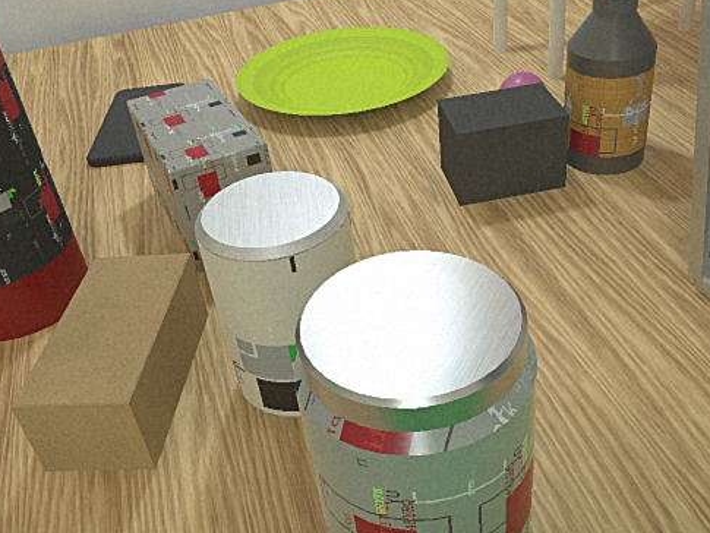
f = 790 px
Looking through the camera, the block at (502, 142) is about 21.0 in away.
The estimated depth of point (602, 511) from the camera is 13.8 in.
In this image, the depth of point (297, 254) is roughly 13.8 in.
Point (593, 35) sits 20.6 in from the camera.
